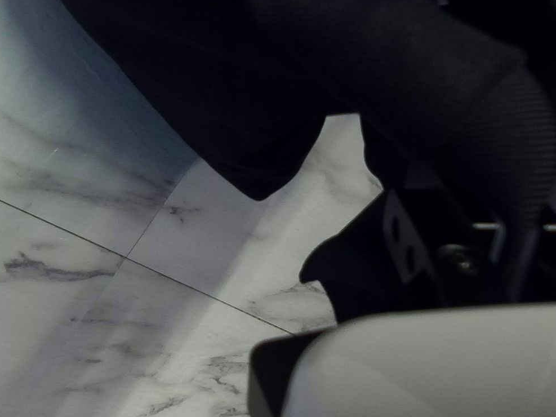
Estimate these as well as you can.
Which one's further back, the point at <27, 152> or the point at <236, 318>?
point at <236, 318>
Which one's further back, the point at <223, 304> or the point at <132, 242>?
point at <223, 304>
Which one's further back, the point at <437, 278> or the point at <405, 324>?
point at <437, 278>
Are the camera and the point at <111, 91> separated by more than 20 inches? Return a boolean.
False
Between the point at <27, 152> and the point at <223, 304>, what's the distance? Report lengths in inches. Roughly is fine.
8
